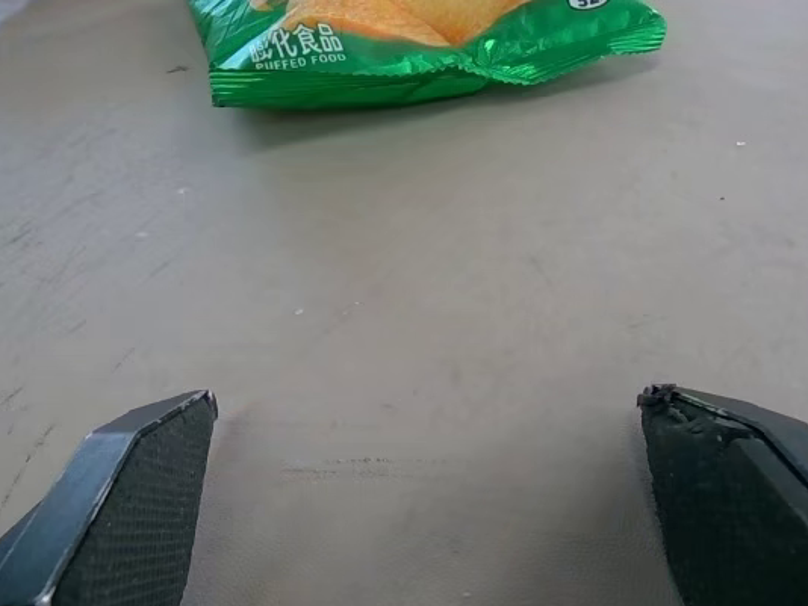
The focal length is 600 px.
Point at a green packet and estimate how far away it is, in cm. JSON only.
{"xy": [280, 53], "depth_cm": 17.1}
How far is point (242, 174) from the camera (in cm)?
17.2
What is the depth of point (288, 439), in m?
0.110
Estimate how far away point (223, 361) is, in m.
0.125
